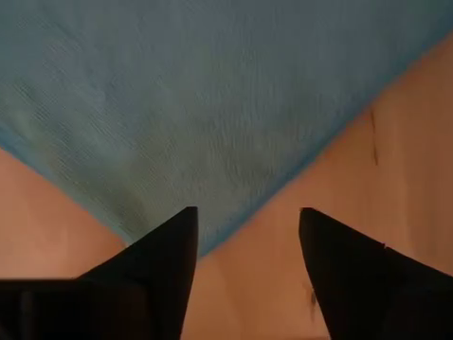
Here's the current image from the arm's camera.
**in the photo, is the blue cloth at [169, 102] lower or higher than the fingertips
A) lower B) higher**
B)

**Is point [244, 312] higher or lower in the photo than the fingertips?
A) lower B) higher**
A)

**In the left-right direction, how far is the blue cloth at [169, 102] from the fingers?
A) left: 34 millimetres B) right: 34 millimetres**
A)

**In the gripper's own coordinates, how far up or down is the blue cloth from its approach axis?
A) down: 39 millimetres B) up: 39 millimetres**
B)

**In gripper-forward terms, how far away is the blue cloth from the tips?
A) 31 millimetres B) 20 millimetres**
A)

